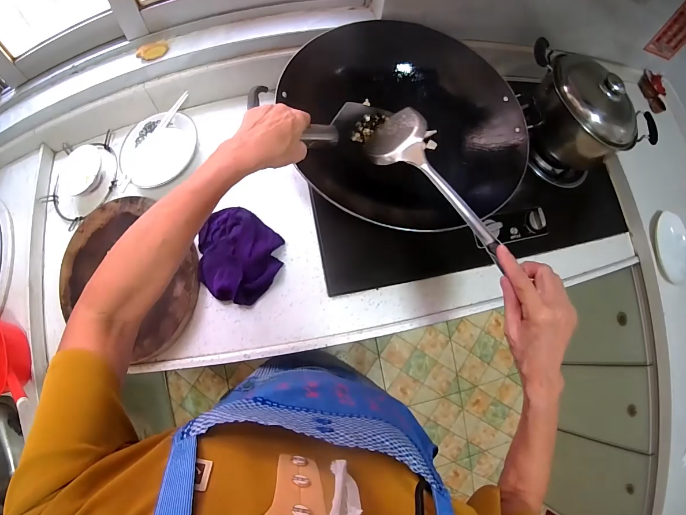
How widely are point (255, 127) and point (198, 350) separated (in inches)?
17.24

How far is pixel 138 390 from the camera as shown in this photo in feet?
3.154

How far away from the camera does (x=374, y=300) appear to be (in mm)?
633

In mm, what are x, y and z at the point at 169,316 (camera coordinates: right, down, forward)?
(-307, 104, 569)

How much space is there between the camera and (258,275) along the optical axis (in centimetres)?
60.9

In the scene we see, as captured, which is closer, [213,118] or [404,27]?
[404,27]

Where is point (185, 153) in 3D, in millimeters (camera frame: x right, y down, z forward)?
(-307, -204, 626)

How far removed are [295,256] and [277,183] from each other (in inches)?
7.16

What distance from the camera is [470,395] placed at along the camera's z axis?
132.3 centimetres

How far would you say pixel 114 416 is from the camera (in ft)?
0.682

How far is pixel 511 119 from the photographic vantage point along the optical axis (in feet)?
1.834

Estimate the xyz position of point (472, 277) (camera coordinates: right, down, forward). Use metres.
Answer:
(0.250, 0.038, 0.654)

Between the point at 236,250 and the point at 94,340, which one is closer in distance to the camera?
the point at 94,340

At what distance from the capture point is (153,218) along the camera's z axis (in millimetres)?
276

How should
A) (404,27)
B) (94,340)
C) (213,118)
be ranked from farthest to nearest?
(213,118) → (404,27) → (94,340)

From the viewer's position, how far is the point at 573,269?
685 mm

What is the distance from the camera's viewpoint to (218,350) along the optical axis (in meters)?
0.595

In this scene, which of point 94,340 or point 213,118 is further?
point 213,118

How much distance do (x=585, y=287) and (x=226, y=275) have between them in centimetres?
85.5

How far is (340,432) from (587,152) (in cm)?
78.4

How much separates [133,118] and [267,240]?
0.440 meters

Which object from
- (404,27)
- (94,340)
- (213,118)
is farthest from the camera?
(213,118)

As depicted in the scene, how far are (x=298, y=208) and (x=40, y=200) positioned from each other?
0.639m
